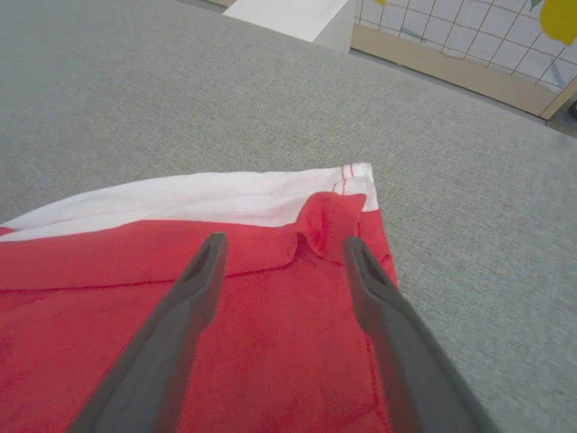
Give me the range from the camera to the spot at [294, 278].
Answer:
148 mm
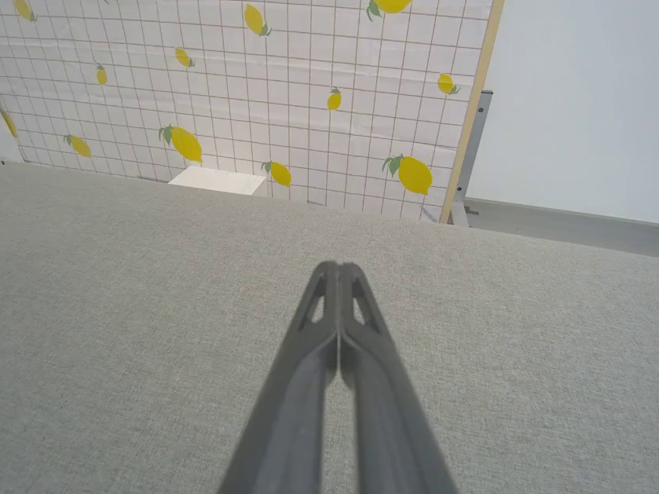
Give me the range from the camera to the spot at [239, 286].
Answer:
324 mm
